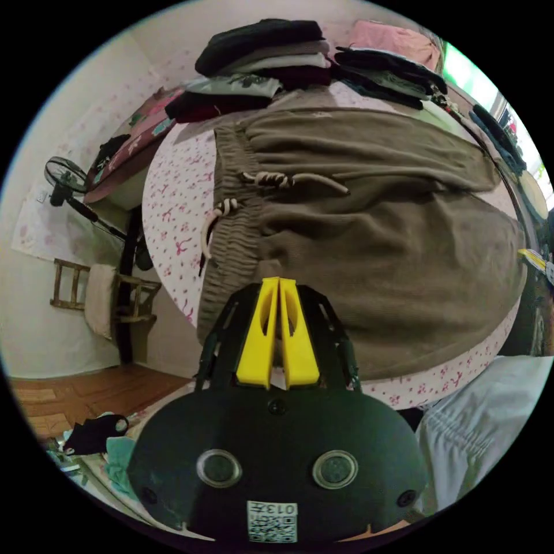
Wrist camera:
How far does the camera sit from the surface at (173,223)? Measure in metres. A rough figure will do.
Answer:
Estimated at 0.24m.
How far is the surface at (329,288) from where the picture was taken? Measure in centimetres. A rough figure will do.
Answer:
Roughly 18cm from the viewpoint.
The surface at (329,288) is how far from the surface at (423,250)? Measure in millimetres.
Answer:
Around 148mm, point to point.
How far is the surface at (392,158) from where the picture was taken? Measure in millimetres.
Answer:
Looks like 193mm.
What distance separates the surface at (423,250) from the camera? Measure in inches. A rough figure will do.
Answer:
Looks like 7in.
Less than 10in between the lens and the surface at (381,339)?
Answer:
yes
